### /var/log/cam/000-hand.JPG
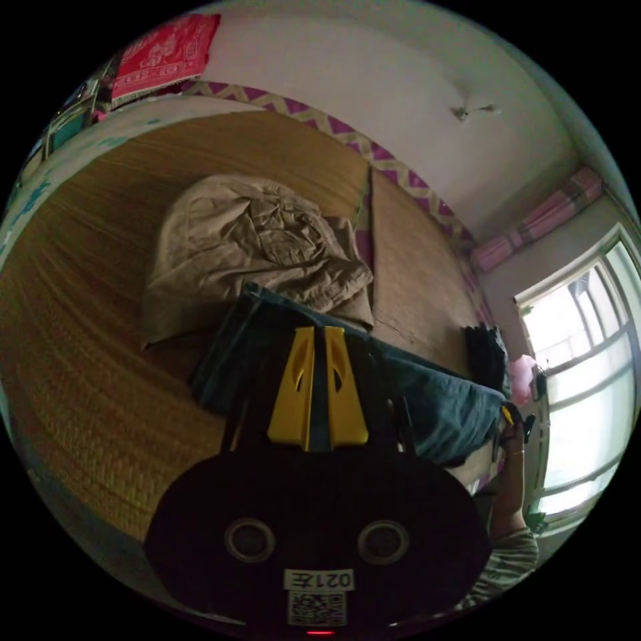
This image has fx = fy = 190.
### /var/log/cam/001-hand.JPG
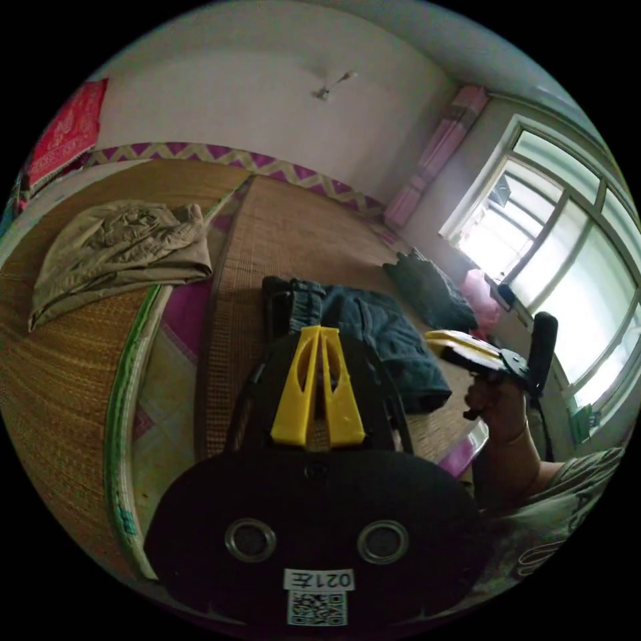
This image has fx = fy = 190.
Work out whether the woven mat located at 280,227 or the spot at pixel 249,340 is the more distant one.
The woven mat located at 280,227.
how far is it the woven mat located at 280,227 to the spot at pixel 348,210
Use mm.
1198 millimeters.
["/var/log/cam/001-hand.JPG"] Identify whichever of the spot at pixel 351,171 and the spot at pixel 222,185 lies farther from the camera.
The spot at pixel 351,171.
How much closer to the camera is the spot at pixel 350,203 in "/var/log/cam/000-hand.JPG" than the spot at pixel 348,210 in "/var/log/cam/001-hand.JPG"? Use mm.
885 millimeters.
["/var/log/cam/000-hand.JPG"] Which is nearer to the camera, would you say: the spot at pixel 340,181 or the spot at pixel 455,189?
The spot at pixel 340,181.
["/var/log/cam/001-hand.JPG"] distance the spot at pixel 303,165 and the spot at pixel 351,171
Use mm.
502 millimeters.
